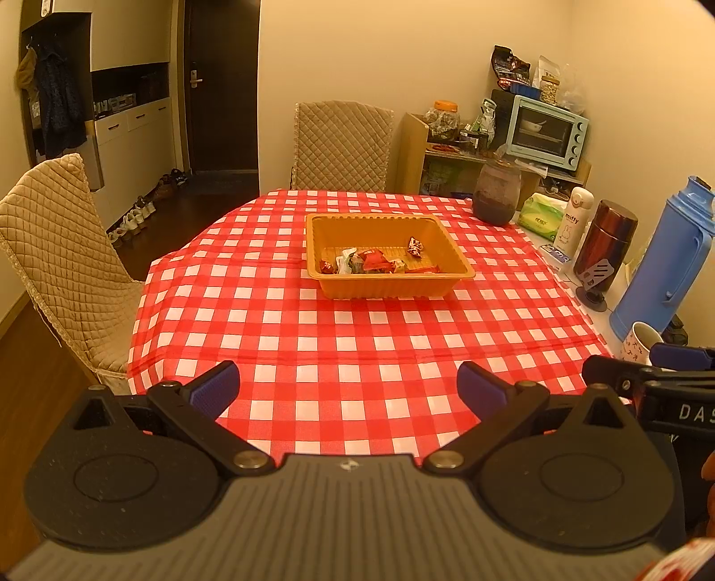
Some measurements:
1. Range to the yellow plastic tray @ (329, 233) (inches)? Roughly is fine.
26 in.
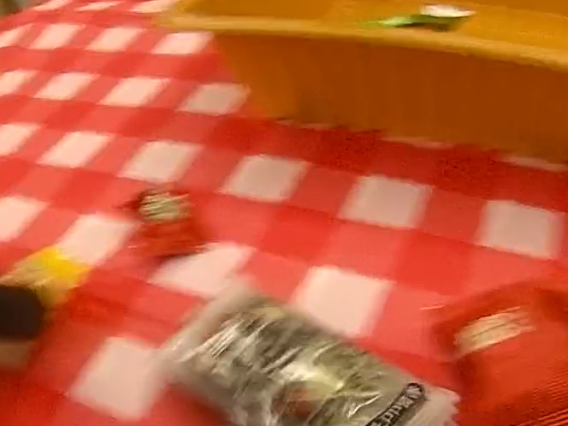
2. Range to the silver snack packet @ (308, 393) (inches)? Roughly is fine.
7 in.
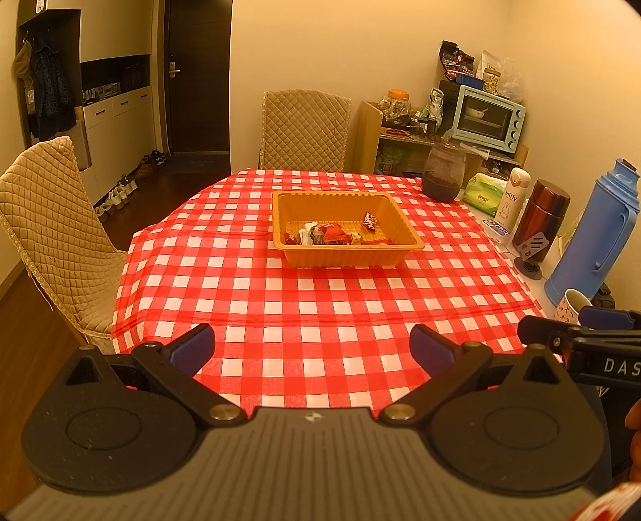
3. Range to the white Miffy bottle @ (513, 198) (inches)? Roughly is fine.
27 in.
